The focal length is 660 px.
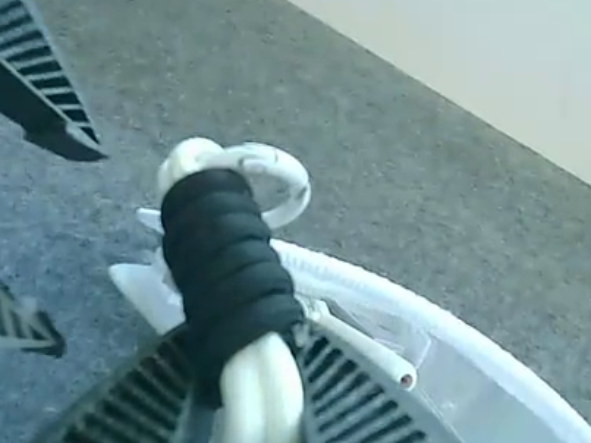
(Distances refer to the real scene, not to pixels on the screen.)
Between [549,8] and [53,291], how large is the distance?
39.6cm

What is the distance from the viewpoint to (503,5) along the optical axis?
0.496m

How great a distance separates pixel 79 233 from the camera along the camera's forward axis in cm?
33.1

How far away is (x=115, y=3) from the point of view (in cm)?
46.5

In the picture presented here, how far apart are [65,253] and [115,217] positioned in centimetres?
3.3

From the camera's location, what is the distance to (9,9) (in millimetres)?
145

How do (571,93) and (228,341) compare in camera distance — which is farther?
(571,93)

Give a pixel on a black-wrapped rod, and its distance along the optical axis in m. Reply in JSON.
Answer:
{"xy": [230, 260], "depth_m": 0.106}

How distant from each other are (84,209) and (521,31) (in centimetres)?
35.3

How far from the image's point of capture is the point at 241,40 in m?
0.487

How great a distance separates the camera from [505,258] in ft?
1.393

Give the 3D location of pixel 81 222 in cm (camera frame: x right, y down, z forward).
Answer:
(-10.8, 0.0, 33.6)

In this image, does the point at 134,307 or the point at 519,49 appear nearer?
the point at 134,307

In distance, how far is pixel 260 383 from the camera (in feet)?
0.325

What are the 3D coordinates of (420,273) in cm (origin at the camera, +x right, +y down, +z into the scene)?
(7.3, 3.0, 38.9)

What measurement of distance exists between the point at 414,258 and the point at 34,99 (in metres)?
0.280

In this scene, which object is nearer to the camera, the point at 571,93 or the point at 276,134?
the point at 276,134

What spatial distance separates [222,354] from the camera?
0.103m
